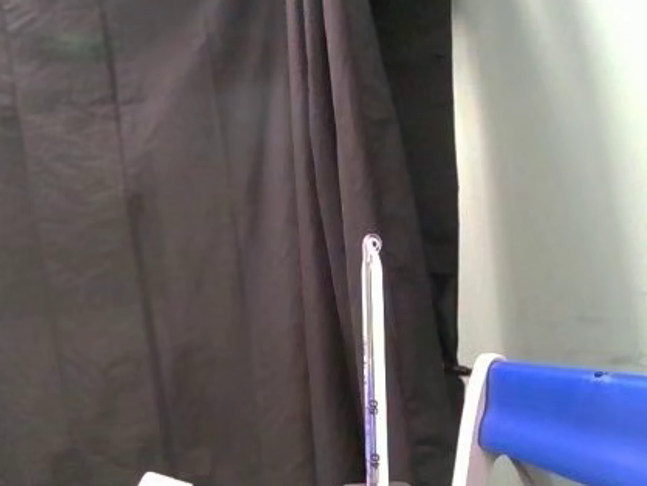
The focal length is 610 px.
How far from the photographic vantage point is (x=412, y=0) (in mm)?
1239

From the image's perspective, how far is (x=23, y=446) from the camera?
112.8 cm

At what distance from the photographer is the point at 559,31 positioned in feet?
3.173

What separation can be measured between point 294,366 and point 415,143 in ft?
1.590

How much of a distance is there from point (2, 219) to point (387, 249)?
2.483 ft

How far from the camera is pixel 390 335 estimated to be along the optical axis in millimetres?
876

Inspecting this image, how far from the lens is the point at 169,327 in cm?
116.2

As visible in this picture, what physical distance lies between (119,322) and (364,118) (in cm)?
60.7

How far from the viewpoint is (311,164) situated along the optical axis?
106.3 centimetres

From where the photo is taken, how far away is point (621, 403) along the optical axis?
34.1cm

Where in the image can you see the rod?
(372,397)

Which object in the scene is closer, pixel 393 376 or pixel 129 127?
pixel 393 376

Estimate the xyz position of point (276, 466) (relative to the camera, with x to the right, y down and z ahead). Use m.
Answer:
(-0.087, 0.412, 1.098)

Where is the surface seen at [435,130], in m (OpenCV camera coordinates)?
(0.219, -0.218, 1.201)

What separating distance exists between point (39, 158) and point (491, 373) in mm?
1009

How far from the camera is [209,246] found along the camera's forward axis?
118.2cm

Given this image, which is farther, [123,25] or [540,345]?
[123,25]

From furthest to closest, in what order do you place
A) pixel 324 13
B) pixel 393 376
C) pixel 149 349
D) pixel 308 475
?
1. pixel 149 349
2. pixel 308 475
3. pixel 324 13
4. pixel 393 376
